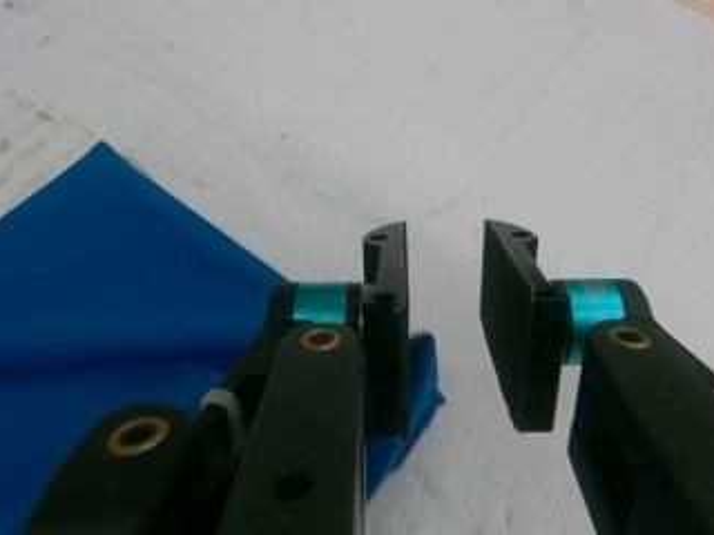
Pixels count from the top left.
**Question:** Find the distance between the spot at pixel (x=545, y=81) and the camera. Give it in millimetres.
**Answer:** about 217 millimetres

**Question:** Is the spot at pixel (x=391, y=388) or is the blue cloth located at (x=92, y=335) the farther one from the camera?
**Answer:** the blue cloth located at (x=92, y=335)

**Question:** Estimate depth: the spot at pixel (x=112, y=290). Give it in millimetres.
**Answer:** about 175 millimetres

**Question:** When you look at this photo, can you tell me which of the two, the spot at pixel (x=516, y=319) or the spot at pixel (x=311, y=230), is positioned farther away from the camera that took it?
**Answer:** the spot at pixel (x=311, y=230)

